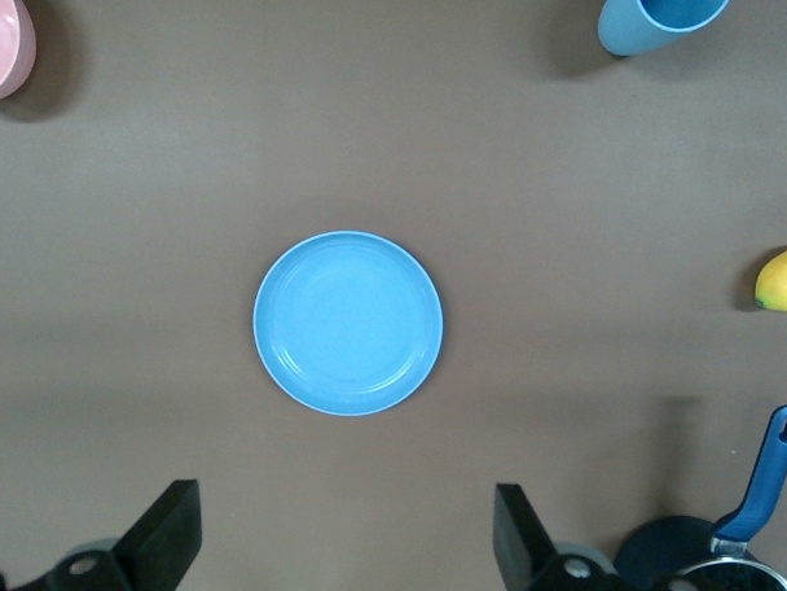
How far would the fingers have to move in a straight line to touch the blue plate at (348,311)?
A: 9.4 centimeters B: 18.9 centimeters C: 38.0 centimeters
C

